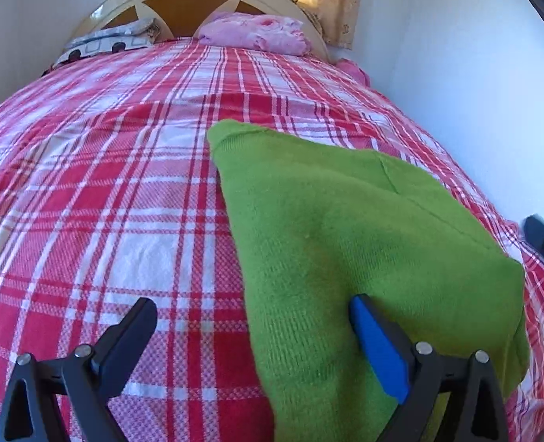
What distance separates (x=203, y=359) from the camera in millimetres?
102

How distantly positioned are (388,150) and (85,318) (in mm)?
394

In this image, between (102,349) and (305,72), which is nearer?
(102,349)

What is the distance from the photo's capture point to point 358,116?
409 mm

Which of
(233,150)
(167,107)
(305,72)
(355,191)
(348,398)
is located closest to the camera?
(348,398)

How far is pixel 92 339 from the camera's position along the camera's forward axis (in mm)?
90

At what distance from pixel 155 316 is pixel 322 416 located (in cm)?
8.9

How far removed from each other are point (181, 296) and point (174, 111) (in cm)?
27.3

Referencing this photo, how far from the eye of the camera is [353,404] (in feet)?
0.259

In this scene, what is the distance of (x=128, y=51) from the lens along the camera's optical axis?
76.8 centimetres

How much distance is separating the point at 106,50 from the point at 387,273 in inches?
58.18

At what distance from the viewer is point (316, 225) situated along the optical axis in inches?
5.06

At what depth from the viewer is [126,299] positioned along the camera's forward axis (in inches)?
4.42

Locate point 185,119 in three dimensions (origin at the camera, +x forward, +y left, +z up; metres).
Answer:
(0.283, 0.110, 0.134)

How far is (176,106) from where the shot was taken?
0.300 metres

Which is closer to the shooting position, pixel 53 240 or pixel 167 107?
pixel 53 240

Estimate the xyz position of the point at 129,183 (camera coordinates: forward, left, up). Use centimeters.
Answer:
(17.9, 12.1, 3.4)

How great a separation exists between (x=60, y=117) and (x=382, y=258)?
48.8cm

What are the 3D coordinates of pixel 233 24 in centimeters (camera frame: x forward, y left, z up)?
(91.2, 16.5, 100.3)

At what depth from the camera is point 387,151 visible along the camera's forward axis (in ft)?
1.056

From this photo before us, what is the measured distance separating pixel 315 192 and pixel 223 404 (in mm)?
125

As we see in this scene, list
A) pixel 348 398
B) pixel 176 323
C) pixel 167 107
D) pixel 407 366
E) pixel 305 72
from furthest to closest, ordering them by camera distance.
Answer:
pixel 305 72 > pixel 167 107 > pixel 176 323 > pixel 348 398 > pixel 407 366
